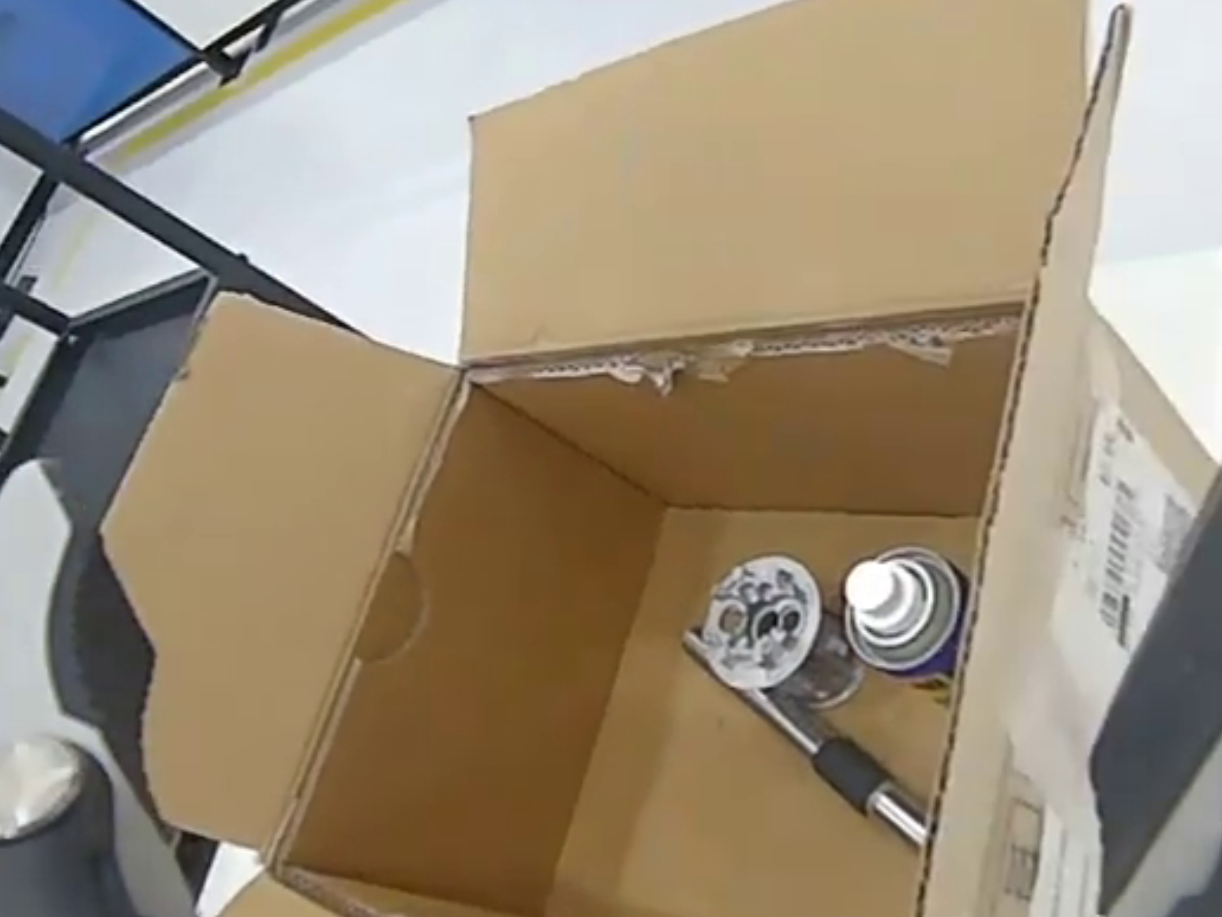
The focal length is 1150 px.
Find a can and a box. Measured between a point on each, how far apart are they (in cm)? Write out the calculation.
Can: at (903, 603), depth ≈ 38.2 cm
Box: at (777, 271), depth ≈ 40.8 cm
Difference across the image ≈ 11.8 cm
Depth difference = 40.8 − 38.2 = 2.6 cm
Straight-line distance = √(difference across the image² + depth difference²) = √(11.8² + 2.6²) = 12.1 cm
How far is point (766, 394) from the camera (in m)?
0.447
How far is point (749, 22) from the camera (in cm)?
42.8
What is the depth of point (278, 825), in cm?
45.6
